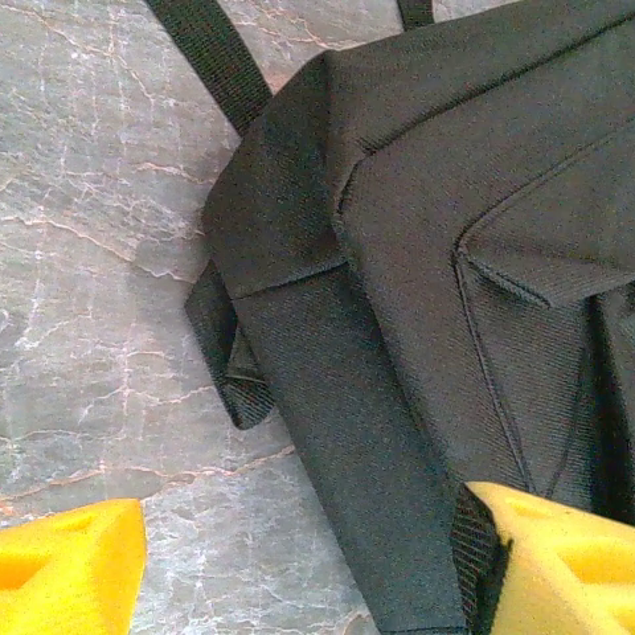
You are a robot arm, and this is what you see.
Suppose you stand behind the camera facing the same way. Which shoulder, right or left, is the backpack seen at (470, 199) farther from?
left
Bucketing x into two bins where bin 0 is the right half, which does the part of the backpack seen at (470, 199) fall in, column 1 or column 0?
column 0
